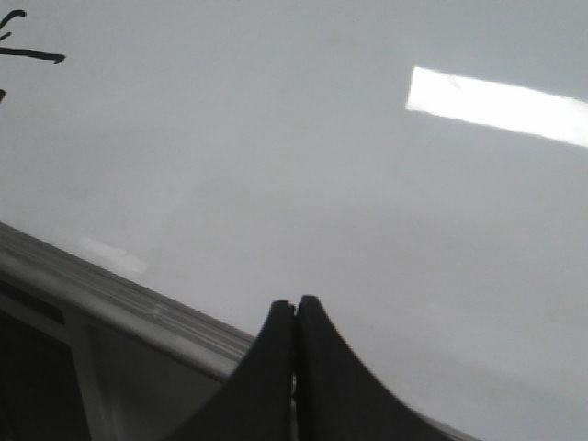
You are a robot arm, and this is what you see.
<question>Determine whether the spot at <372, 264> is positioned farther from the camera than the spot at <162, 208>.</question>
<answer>Nope</answer>
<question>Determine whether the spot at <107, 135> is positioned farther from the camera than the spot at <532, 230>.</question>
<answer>Yep</answer>
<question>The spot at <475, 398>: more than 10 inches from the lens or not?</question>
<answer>Nope</answer>
